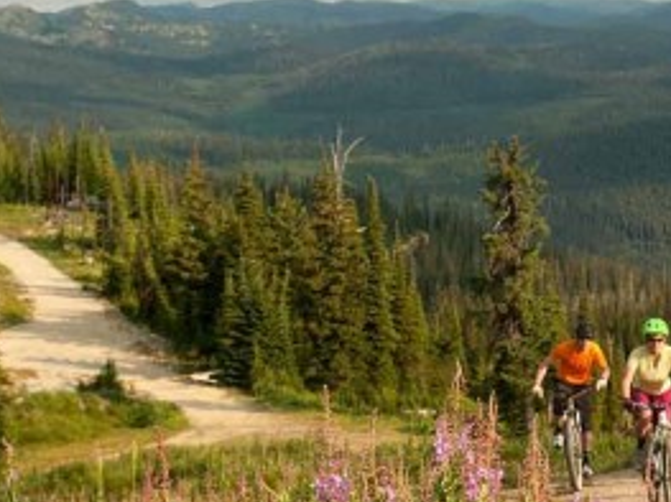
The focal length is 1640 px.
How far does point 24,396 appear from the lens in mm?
77399

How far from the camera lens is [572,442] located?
1621 centimetres

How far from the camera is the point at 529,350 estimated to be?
171ft

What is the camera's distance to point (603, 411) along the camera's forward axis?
235ft

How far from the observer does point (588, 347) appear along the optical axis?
15873mm

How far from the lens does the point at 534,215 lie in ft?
165

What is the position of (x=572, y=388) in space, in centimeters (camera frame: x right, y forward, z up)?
(233, 1610, -136)

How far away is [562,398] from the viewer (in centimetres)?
1652

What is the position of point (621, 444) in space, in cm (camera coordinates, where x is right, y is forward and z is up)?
(466, 2663, -320)

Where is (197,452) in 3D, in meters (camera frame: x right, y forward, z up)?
(-4.12, 53.05, -6.30)

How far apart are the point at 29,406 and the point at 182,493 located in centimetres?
6803

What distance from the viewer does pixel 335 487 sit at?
7.12m

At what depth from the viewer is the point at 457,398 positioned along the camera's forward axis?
6.80 meters
